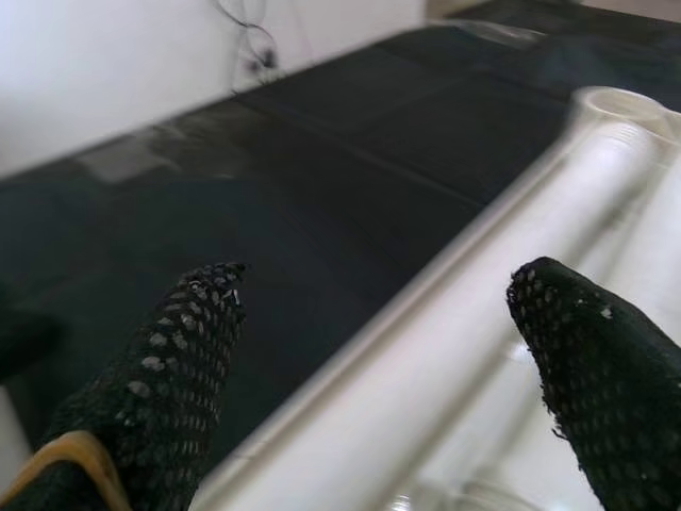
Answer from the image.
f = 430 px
Input: Could you estimate how far pixel 645,463 is from the camera (centimeters)? Format: JSON
Output: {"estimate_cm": 6.1}
Input: Distance of pixel 194,479 from the lens (centimeters)? Format: JSON
Output: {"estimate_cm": 6.9}
Input: From the viewpoint of this shot, is the white table leg at pixel 447,320 under 30cm away? Format: JSON
Output: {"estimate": true}
Input: Camera distance of pixel 387,167 (centimeters)? Format: JSON
Output: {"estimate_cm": 31.4}
Input: Nearer to camera: pixel 325,238, or pixel 623,435? Format: JSON
Output: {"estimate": "pixel 623,435"}
Input: please estimate depth for pixel 169,362
[centimeters] Format: JSON
Output: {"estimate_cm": 6.5}
Input: Has pixel 126,142 got more than 70cm of space between it and the camera? Format: JSON
Output: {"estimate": false}
Input: What's the distance between pixel 645,463 and the white table leg at pixel 447,320 (centimeters)? Format: JSON
Output: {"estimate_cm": 10.4}
